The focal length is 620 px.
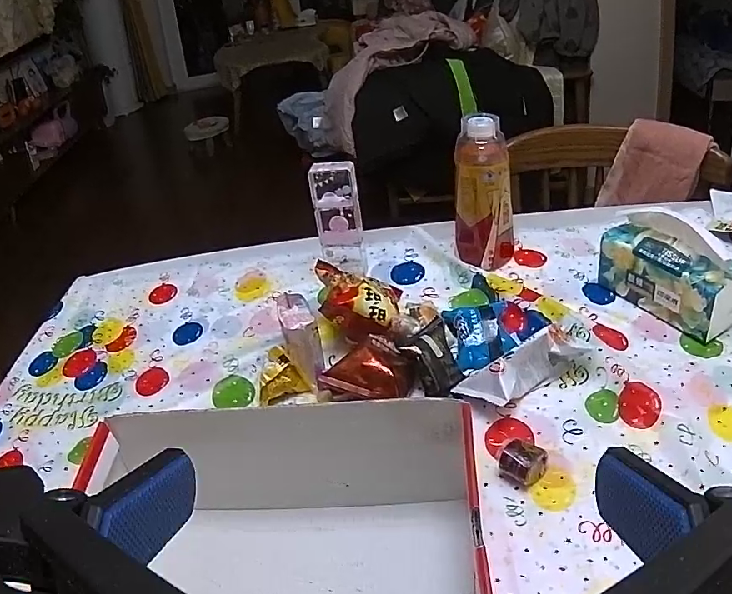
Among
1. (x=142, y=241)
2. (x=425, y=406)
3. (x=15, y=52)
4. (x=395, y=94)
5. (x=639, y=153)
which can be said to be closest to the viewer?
(x=425, y=406)

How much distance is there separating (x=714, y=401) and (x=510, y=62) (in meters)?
1.839

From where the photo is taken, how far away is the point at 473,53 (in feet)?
6.931

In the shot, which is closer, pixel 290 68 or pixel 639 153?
pixel 639 153

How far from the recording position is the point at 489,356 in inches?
23.92

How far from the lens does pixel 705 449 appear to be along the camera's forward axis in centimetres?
47.1

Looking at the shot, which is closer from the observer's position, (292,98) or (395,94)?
(395,94)

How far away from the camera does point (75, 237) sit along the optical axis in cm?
275.8

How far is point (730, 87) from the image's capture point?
3037 mm

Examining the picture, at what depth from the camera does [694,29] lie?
335.0cm

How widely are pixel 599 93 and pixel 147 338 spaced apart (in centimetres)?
209.3

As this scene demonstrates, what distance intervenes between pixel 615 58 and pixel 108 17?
387.8 centimetres

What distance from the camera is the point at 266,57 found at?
3.549 m

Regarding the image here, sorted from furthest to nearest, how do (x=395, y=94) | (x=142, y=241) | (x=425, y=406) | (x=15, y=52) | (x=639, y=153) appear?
1. (x=15, y=52)
2. (x=142, y=241)
3. (x=395, y=94)
4. (x=639, y=153)
5. (x=425, y=406)

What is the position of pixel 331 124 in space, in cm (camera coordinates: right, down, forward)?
(-12.9, -63.0, 222.2)

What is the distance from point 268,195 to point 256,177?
24.9 cm

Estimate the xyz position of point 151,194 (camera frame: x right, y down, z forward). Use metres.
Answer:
(-1.104, -0.526, 3.049)

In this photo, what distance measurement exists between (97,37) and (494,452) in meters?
4.904

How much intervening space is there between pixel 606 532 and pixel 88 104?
458.2 cm

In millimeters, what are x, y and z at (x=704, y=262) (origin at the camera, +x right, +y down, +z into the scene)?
(350, -37, 579)

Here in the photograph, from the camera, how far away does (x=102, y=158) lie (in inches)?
146.58

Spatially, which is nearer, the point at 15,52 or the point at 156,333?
the point at 156,333

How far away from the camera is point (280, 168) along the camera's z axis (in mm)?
3095
